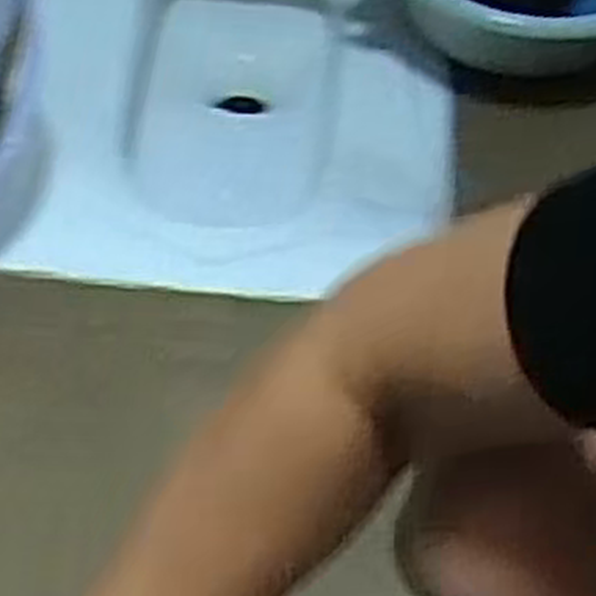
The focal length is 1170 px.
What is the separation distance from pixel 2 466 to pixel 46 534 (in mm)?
58

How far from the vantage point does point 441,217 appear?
106.1 cm

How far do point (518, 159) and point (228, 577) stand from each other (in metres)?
0.728

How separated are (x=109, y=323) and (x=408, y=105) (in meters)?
0.356

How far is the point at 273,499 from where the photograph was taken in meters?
0.415

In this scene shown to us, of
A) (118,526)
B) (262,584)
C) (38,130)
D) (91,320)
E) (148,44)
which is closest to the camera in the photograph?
(262,584)

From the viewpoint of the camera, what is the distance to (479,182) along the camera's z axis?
1.074 meters

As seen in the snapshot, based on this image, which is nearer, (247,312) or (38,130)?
(247,312)

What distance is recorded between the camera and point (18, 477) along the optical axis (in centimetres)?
84.9

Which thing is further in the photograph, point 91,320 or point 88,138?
point 88,138

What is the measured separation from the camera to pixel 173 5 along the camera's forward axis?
4.243ft

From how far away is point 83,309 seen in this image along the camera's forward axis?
3.145ft

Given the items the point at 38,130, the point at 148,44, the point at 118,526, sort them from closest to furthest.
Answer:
the point at 118,526 < the point at 38,130 < the point at 148,44

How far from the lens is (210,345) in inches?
36.86

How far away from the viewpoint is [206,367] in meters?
0.916

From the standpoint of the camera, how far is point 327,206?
1068 mm

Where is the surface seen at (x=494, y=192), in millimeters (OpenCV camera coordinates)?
(181, -98, 1080)

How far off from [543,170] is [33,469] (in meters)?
0.541

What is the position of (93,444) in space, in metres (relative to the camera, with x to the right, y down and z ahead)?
(-0.152, 0.109, 0.871)

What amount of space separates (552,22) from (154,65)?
0.460 m

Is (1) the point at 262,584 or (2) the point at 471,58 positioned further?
(2) the point at 471,58

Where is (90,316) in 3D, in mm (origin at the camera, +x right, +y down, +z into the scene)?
(-169, 15, 952)

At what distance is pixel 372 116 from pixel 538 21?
0.183 metres
